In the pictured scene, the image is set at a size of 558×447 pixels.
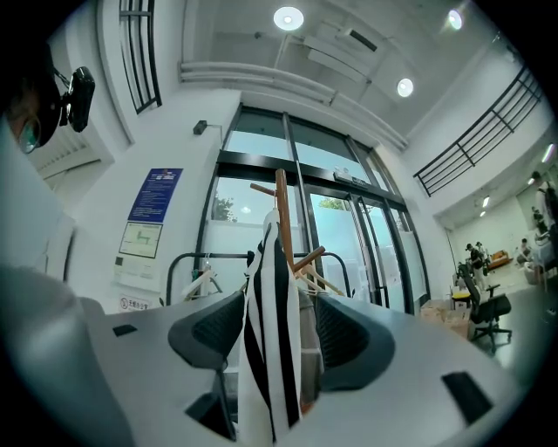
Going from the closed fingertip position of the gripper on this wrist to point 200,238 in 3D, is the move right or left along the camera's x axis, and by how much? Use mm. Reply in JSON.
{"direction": "left", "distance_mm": 592}

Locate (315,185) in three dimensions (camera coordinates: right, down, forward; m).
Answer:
(0.448, -0.519, 1.571)

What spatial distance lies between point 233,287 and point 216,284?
28.0cm

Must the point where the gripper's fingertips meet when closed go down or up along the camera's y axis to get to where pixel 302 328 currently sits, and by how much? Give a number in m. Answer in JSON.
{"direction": "down", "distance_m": 0.363}

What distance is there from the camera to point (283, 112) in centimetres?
220.4

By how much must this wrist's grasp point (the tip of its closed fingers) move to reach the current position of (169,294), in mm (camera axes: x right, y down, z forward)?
(-553, 291, 409)

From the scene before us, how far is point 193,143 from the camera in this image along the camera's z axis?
929mm

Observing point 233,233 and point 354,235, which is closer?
point 233,233

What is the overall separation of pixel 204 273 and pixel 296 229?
921 mm

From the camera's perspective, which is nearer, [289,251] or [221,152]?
[289,251]

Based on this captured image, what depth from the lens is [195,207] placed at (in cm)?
83.0

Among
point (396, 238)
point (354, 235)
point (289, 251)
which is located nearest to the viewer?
point (289, 251)

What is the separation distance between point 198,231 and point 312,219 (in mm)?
1038

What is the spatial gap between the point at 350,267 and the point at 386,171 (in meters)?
3.046

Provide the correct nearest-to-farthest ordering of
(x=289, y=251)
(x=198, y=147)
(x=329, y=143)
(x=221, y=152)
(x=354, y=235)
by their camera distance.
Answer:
(x=289, y=251)
(x=198, y=147)
(x=221, y=152)
(x=354, y=235)
(x=329, y=143)

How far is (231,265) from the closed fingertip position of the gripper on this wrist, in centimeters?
96.3

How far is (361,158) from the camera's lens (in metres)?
2.445

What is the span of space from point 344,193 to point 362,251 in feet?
2.660

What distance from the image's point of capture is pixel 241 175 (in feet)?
4.458

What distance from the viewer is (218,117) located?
3.833 ft

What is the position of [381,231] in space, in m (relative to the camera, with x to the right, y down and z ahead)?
(1.523, 0.067, 1.680)

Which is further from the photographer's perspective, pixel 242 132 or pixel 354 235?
pixel 242 132

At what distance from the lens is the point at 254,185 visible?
391 millimetres

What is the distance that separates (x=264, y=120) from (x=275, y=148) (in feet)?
3.277

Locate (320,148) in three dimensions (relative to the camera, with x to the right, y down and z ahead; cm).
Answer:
(78.0, -148.4, 222.4)

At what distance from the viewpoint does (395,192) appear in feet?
8.014

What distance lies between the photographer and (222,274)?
92.0 centimetres
